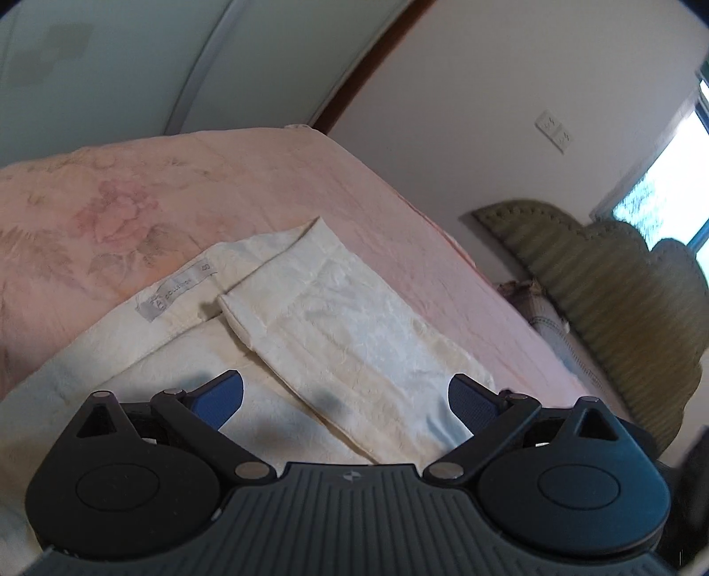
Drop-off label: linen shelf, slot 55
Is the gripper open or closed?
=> It's open.
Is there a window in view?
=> Yes, part of a bright window shows on the right.
From this vantage point, how far off is the green headboard near (620, 283) in m? Roughly is fine.
=> 1.15 metres
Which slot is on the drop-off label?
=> Slot 55
How far is the green headboard near (620, 283) from the spot at (324, 36) in m? Roughly is fine.
=> 1.59 metres
depth from camera for the grey label near (155, 303)
Use m. Roughly is fine.
=> 0.18 metres
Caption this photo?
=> A black gripper reaches over pale folded fabric lying on a pink floral bed.
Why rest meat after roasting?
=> Resting lets the juices settle back into the meat, so it stays moist when sliced.
Next: the spot at (211, 226) or the spot at (160, 101), which is closer to the camera?
=> The spot at (211, 226)
